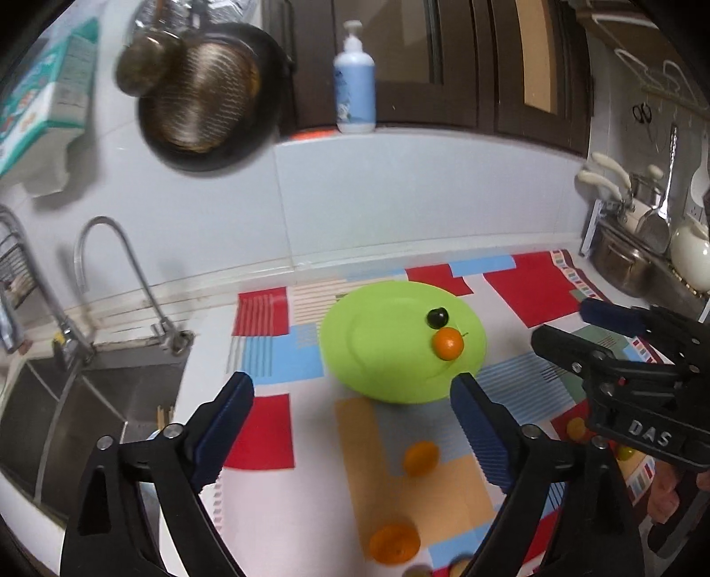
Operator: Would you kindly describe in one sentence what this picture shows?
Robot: A kitchen counter with a patchwork-patterned cloth holds a green plate with a small dark round item and an orange one on it, with more orange items nearby, a sink to the left, cookware around the edges and black gripper jaws in the foreground.
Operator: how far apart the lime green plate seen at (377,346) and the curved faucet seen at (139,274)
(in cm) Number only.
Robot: 35.0
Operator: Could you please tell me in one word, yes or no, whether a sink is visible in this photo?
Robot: Yes
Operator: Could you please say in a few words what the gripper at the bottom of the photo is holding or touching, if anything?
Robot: Nothing; its jaws are open
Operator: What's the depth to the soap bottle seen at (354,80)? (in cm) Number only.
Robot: 28.6
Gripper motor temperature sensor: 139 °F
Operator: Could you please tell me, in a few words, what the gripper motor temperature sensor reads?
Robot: 139 °F
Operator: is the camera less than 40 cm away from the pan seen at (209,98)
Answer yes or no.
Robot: yes
